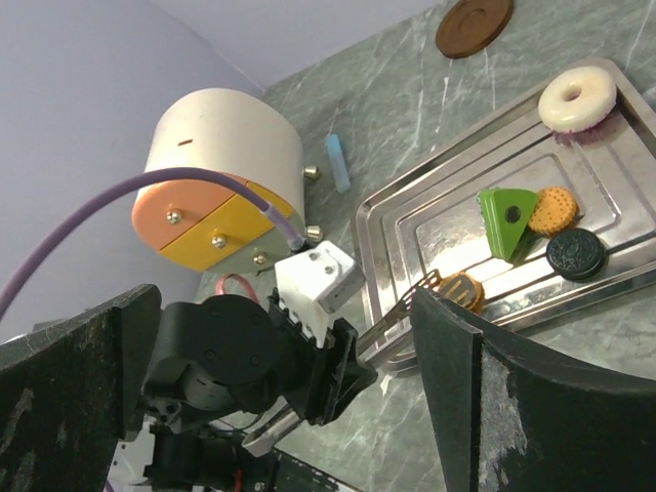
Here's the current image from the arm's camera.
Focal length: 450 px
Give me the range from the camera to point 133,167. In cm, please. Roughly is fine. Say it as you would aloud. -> eighty-four centimetres
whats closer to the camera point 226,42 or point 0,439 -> point 0,439
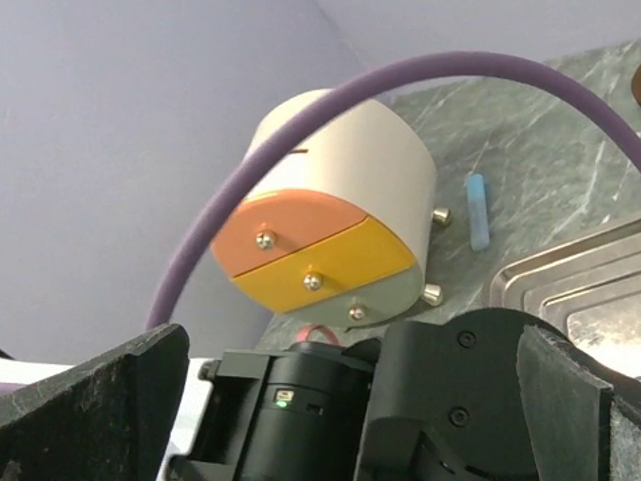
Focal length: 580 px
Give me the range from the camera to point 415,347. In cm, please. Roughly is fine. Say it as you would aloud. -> eighteen centimetres
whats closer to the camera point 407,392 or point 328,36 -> point 407,392
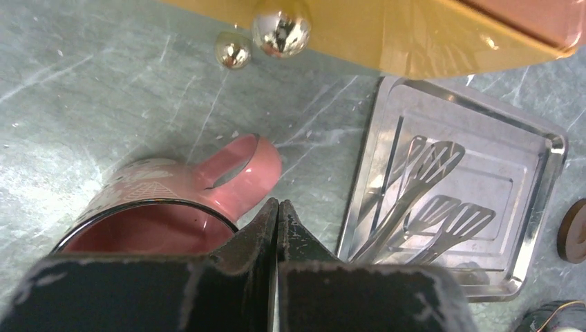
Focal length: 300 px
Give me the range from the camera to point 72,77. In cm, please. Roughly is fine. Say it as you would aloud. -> twenty centimetres
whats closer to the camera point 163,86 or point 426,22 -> point 426,22
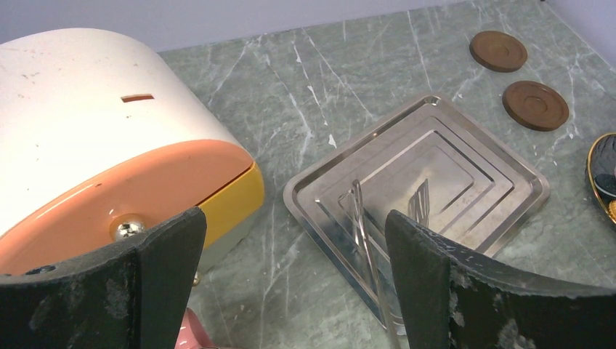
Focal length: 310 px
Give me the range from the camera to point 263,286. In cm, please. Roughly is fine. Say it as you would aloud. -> forty centimetres
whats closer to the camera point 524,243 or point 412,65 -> point 524,243
